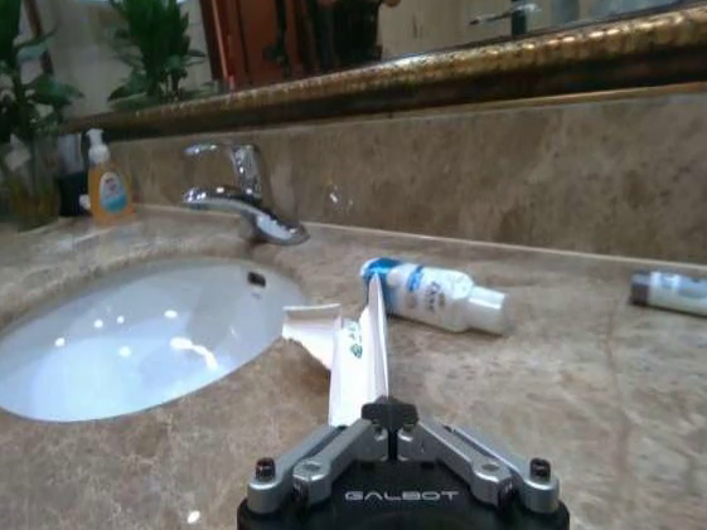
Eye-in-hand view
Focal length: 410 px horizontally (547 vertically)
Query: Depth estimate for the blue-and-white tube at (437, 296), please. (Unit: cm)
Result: about 35.4 cm
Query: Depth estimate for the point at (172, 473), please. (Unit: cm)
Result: about 26.9 cm
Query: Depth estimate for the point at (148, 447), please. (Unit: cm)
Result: about 29.6 cm
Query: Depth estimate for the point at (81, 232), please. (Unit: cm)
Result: about 91.7 cm
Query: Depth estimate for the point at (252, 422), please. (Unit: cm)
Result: about 30.2 cm
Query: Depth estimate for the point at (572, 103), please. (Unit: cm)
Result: about 42.2 cm
